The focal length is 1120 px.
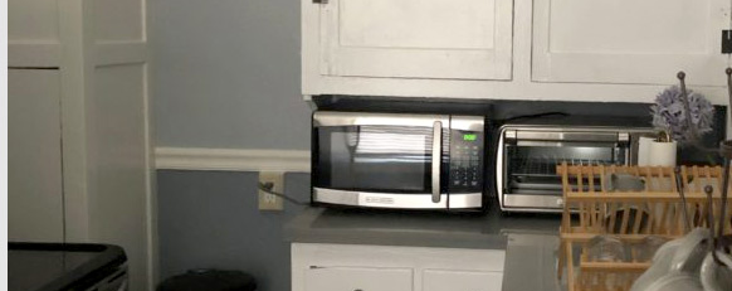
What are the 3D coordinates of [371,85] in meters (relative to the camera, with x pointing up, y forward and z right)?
(0.15, 2.87, 0.01)

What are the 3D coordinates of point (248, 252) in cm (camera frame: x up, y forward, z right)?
(-31, 326, -34)

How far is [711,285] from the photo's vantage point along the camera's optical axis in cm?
110

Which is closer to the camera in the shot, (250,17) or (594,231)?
(594,231)

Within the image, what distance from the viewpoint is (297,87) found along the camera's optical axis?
124 inches

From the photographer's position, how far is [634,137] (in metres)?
2.67

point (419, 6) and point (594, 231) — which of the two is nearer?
point (594, 231)

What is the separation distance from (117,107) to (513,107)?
1060 mm

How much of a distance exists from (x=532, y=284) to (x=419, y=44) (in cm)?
110

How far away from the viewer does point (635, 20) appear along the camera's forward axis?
273 centimetres

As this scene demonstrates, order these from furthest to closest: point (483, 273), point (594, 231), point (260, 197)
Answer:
point (260, 197), point (483, 273), point (594, 231)

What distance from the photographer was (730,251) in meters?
1.20

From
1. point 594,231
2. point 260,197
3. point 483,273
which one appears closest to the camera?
point 594,231

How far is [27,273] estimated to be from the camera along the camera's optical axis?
2.04m

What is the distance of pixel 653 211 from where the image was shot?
5.74 feet

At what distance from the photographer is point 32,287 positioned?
1919mm

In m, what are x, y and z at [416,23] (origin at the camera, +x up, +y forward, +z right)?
(0.31, 2.82, 0.13)

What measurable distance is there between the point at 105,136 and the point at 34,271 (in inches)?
34.3

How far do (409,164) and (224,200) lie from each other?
26.8 inches

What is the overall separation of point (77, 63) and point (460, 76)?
0.93 m

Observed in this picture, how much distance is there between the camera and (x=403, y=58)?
2835 millimetres

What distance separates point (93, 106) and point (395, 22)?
30.3 inches
